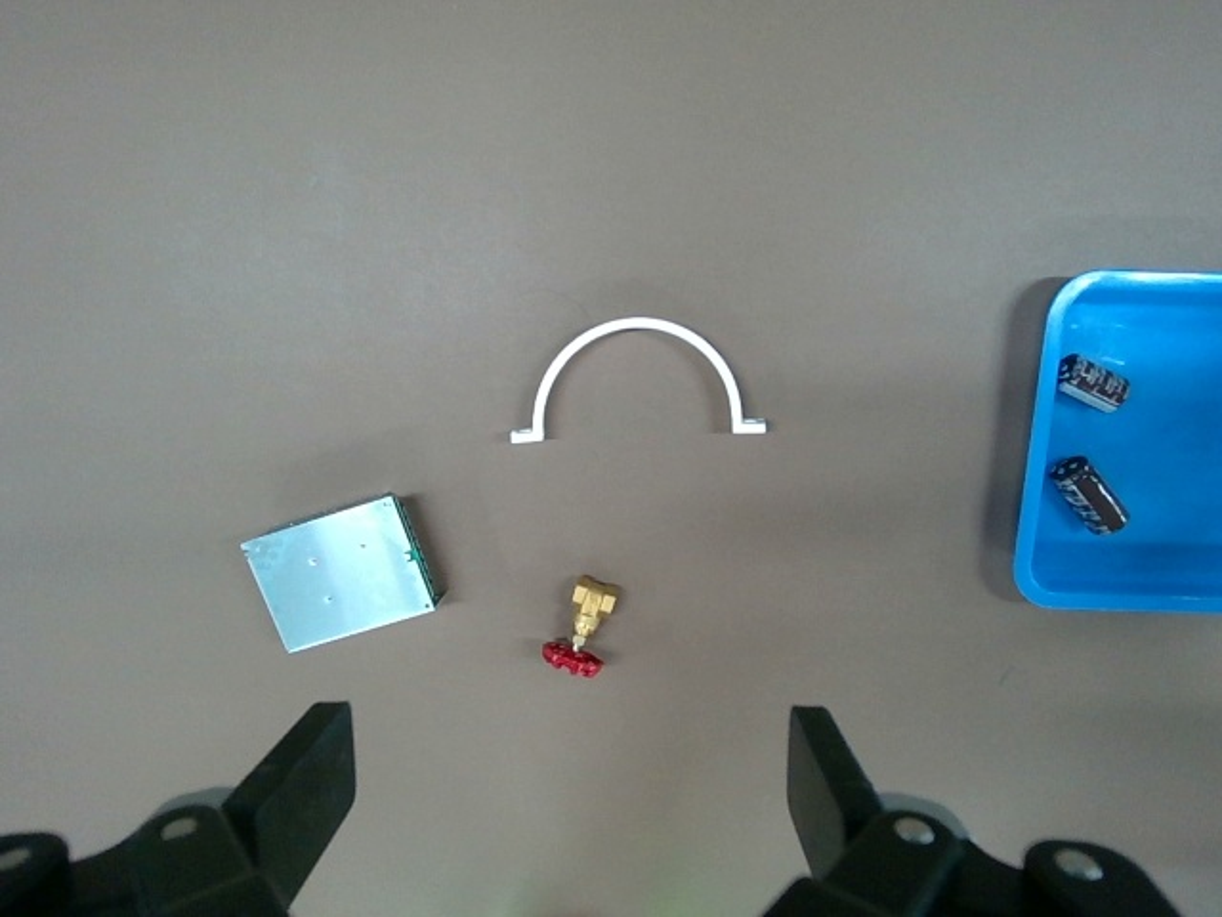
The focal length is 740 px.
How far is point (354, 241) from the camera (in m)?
0.574
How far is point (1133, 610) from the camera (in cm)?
58.9
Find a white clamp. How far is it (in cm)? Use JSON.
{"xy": [739, 425], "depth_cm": 57.2}
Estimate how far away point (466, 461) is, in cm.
60.6
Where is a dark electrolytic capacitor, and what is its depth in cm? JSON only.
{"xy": [1089, 495], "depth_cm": 57.2}
